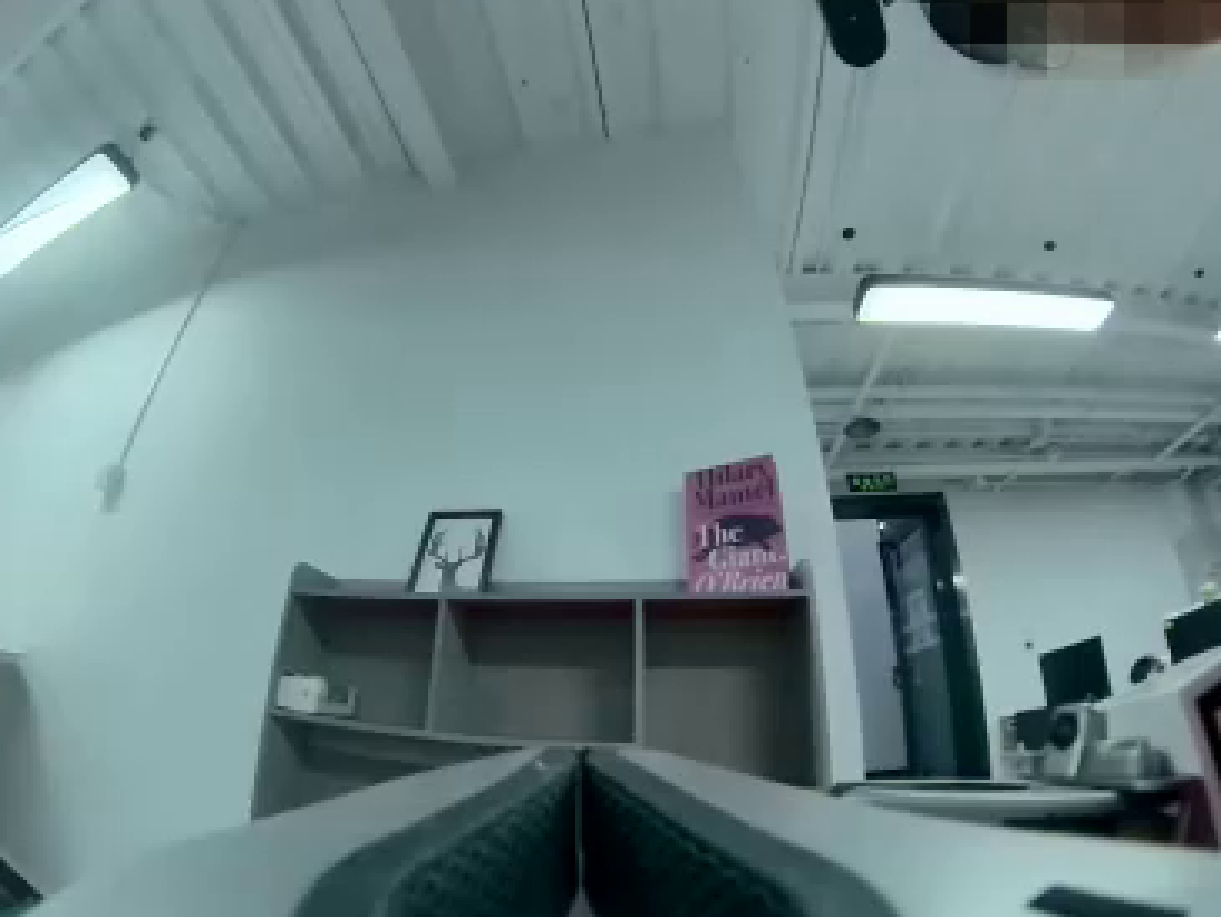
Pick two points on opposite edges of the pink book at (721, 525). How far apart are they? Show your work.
Real size ≈ 15.9 cm
Edge pixels: (685, 527), (782, 523)
Size in pixels = sqrt((782 - 685)^2 + (527 - 523)^2) = 97 px
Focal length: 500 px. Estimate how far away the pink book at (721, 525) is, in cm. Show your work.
Distance = focal length * real size / size in pixels = 500 * 15.9 / 97 = 82.0 cm
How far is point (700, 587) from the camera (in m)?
0.78
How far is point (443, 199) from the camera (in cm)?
155.7
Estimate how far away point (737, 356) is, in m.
1.03
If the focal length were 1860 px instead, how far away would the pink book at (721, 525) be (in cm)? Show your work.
Distance = focal length * real size / size in pixels = 1860 * 15.9 / 97 = 304.9 cm
